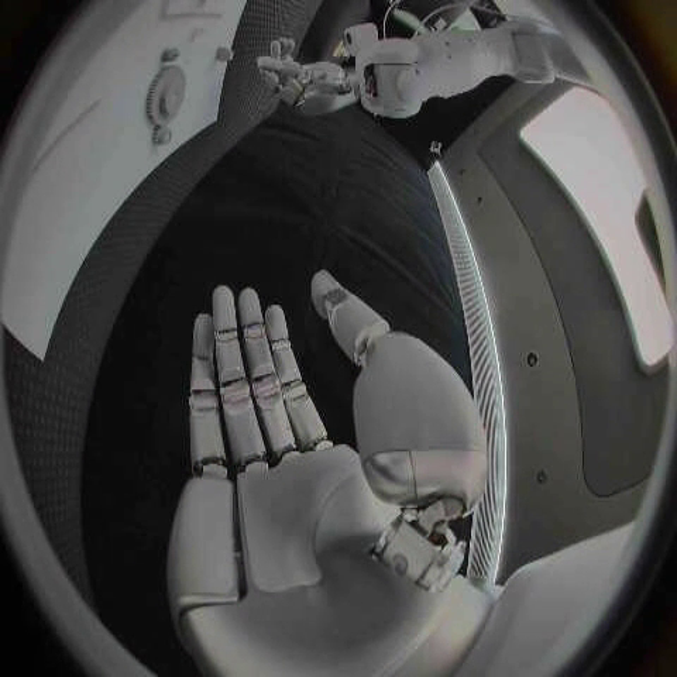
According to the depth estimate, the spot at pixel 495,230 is 1.172 meters from the camera.
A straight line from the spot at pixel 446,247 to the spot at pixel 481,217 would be 0.424 meters long.
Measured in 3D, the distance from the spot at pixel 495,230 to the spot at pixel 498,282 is 0.396 meters.
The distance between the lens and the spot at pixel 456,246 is 1.548 meters.
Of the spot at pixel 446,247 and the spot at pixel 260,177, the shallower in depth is the spot at pixel 260,177.
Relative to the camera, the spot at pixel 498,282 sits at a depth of 1.136 meters.
